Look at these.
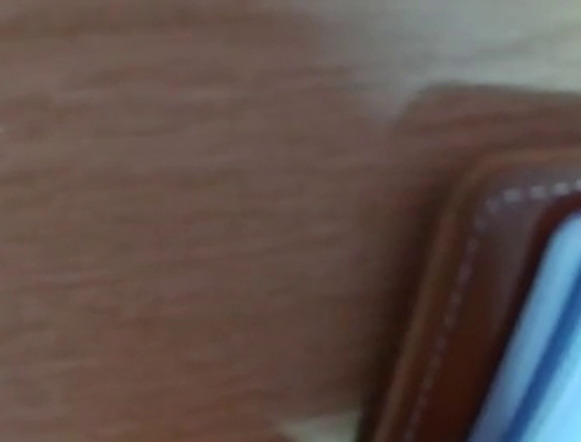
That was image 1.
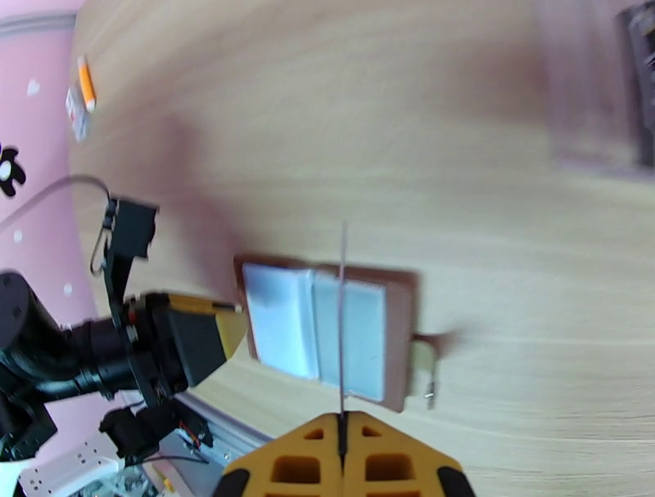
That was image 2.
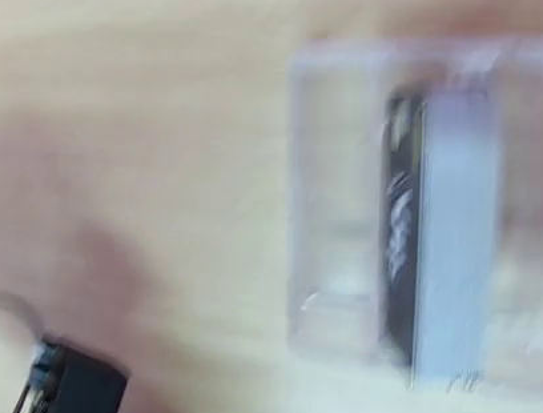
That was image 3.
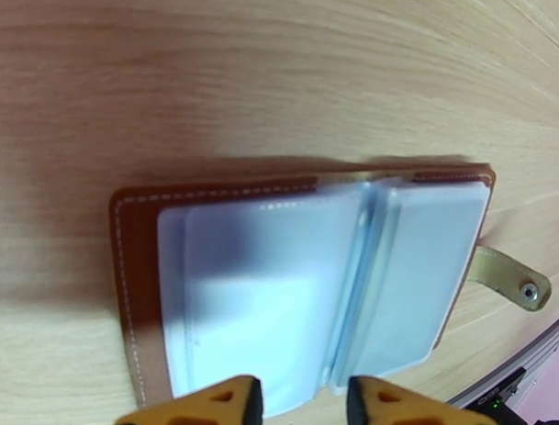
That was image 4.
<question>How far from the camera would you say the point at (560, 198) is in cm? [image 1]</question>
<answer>Looks like 6.6 cm.</answer>
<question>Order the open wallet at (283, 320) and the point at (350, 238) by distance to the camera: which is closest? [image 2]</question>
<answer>That's the point at (350, 238).</answer>
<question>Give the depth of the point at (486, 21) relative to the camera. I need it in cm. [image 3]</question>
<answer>Close to 19.4 cm.</answer>
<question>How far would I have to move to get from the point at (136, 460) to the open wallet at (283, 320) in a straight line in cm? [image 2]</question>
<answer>Looks like 36.5 cm.</answer>
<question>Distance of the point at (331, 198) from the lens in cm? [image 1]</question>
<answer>Its depth is about 6.5 cm.</answer>
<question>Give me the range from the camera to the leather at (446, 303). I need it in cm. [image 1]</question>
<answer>It's 7.0 cm away.</answer>
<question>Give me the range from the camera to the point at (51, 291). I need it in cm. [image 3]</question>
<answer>The depth is 31.1 cm.</answer>
